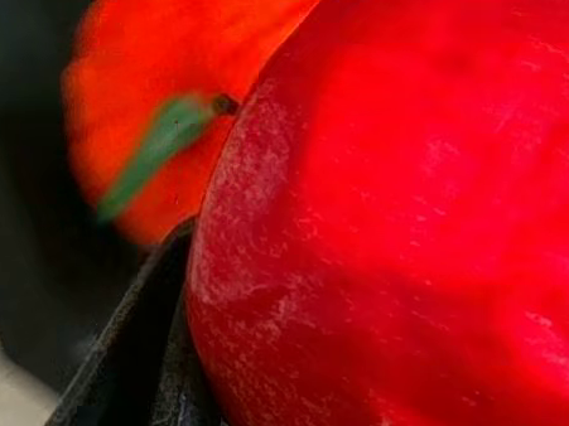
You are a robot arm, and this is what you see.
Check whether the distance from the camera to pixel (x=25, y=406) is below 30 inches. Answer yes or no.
Yes.

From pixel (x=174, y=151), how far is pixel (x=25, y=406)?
Looks like 5.2 inches.

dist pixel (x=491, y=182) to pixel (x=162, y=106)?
approx 5.6 inches

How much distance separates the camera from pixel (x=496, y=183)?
That's 2.7 inches.

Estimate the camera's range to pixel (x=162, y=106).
Approximately 7.9 inches.

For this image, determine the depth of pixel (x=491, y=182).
Depth: 2.7 inches.

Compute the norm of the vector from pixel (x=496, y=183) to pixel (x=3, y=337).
Estimated: 8.4 inches.

